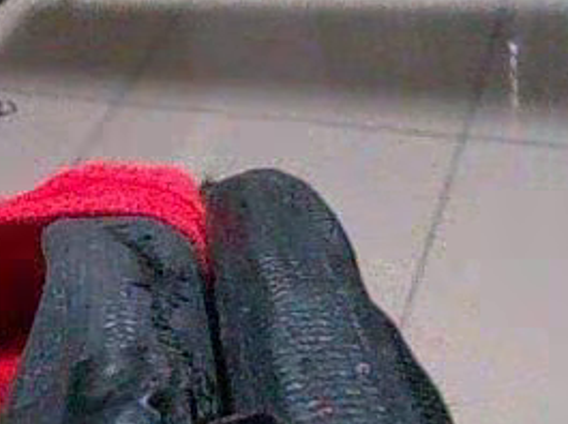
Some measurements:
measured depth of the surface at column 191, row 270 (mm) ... 76
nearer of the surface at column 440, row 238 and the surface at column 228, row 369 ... surface at column 228, row 369
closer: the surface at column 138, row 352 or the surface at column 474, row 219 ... surface at column 138, row 352
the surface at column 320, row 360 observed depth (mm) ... 66
